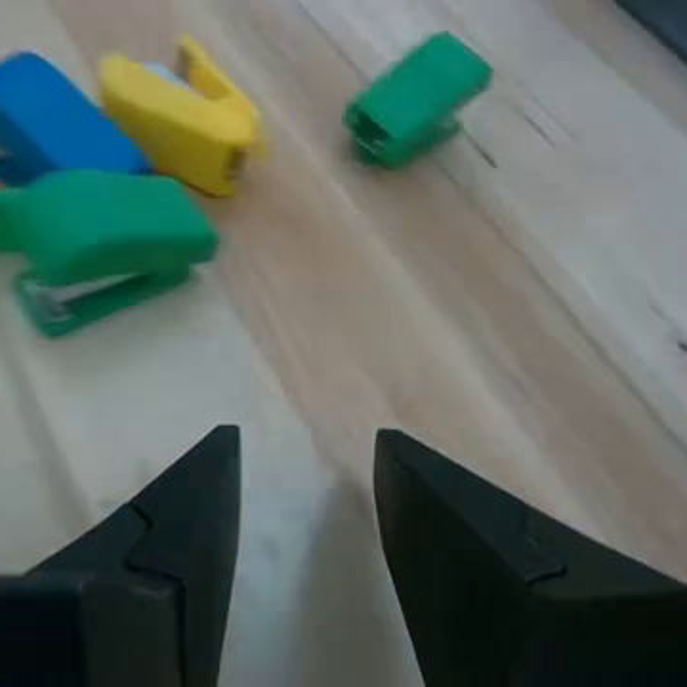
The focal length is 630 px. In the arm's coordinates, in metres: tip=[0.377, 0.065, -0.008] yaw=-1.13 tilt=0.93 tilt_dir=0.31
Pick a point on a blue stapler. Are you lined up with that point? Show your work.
Blue stapler: at (48, 132)
Going straight down, the gripper lands at: (299, 470)
Gap right in the image ≈ -0.054 m
Gap up in the image ≈ 0.057 m
Image right, in the arm's axes = (cos(yaw), sin(yaw)) = (cos(-1.13), sin(-1.13)) = (0.427, -0.904)
Image up, in the arm's axes = (-sin(yaw), cos(yaw)) = (0.904, 0.427)
Move = gap right · image right + gap up · image up = -0.054 · (0.427, -0.904) + 0.057 · (0.904, 0.427) = (0.028, 0.073) m
Target = tip + move = (0.377, 0.065) + (0.028, 0.073) = (0.405, 0.138) m
Distance to move = √(0.028² + 0.073²) = 0.078 m
Lined up (within 0.02 m)? 0.078 ≥ 0.02, so no
